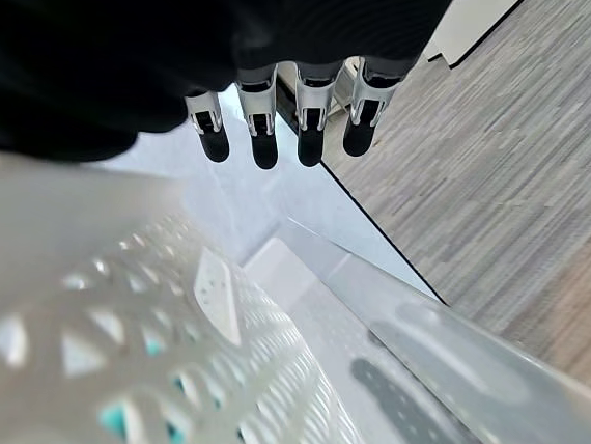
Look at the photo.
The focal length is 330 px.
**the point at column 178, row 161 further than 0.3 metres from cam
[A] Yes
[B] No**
A

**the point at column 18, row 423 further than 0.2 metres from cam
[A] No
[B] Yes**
A

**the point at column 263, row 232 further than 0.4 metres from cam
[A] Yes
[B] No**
A

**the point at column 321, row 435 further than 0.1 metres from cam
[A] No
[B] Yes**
B

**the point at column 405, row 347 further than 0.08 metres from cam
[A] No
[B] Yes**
B

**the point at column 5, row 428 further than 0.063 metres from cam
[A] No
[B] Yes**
B

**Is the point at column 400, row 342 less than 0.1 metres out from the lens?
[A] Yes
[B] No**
B

